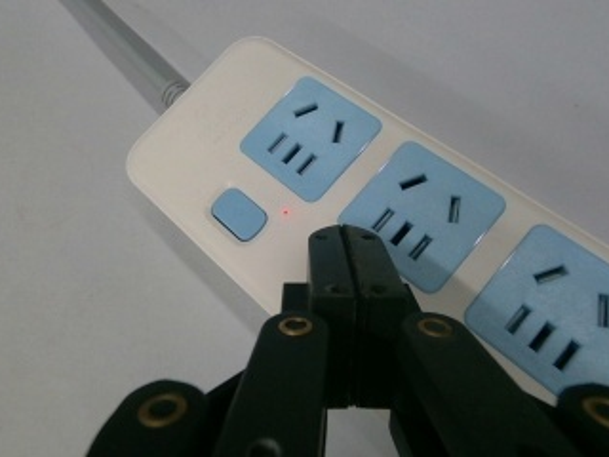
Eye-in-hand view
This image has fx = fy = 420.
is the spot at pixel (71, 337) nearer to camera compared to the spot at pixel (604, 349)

Nope

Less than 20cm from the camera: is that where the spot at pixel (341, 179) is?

Yep

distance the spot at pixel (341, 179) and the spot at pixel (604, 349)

I get 7.7cm.

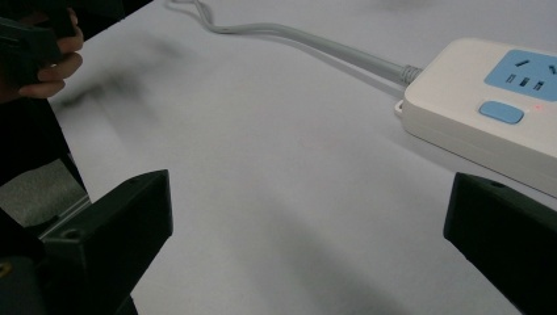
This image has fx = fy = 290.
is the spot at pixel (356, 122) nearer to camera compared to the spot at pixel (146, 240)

Nope

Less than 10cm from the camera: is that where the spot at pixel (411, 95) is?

Nope

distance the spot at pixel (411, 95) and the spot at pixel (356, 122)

I get 4.5cm.

